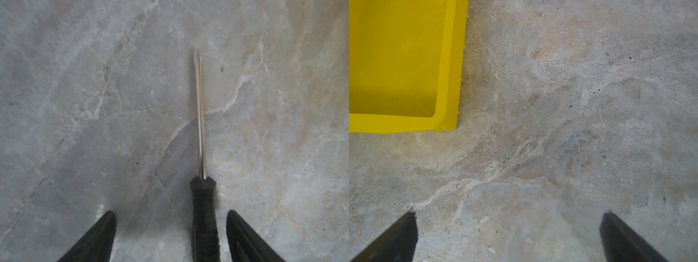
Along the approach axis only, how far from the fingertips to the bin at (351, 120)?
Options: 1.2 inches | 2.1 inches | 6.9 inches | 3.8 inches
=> 3.8 inches
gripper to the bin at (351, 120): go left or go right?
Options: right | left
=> left
